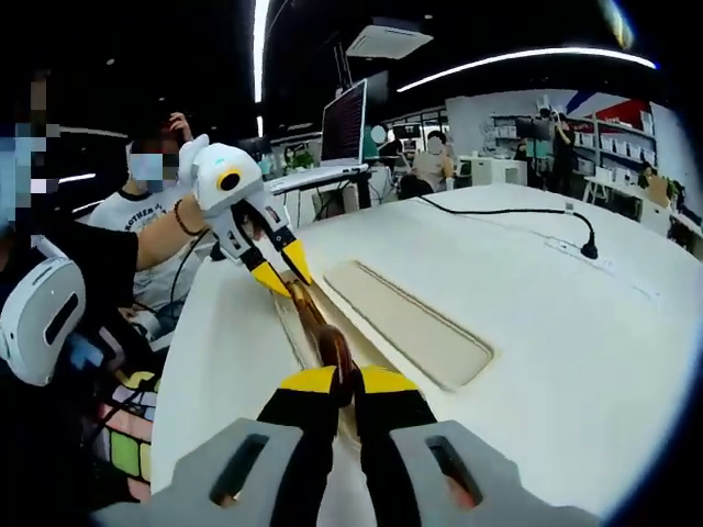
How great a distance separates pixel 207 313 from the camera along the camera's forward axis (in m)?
0.272

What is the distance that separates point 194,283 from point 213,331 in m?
0.194

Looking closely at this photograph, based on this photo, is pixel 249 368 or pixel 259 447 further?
pixel 249 368

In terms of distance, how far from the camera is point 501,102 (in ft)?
10.405

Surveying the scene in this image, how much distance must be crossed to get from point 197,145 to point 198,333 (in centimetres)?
21.8

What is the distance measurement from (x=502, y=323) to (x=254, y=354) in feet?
0.767

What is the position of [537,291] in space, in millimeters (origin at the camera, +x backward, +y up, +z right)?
(-195, -32, 212)

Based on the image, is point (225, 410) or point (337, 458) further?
point (225, 410)

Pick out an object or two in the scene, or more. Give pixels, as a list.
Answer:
- black cable (516, 212)
- spoon (333, 354)

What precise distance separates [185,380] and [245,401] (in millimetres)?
82

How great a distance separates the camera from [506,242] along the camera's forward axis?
31.4cm

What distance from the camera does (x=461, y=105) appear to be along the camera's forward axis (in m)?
4.037

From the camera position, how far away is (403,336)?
0.623 ft

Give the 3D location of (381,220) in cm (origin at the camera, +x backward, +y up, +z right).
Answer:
(-50.7, 9.6, 7.4)

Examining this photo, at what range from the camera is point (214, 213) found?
0.220 m

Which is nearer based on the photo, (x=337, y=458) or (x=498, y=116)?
(x=337, y=458)

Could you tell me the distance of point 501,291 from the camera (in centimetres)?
21.3

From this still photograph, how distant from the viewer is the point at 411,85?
3.731 meters
